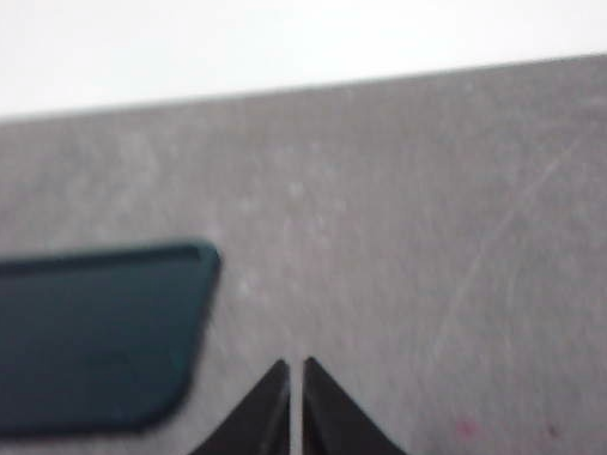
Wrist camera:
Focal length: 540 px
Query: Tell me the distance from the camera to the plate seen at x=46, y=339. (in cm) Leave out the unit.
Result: 33.1
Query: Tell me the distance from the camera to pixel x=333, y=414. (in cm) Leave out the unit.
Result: 9.3
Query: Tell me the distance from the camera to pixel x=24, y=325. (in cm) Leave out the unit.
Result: 34.5
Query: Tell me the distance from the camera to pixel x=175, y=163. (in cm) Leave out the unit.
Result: 55.1
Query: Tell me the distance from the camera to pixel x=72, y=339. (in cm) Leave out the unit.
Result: 32.8
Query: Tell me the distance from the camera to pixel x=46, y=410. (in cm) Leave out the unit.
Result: 28.1
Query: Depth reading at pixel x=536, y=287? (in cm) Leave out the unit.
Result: 32.8
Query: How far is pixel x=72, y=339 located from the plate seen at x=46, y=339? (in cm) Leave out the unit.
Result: 1.8
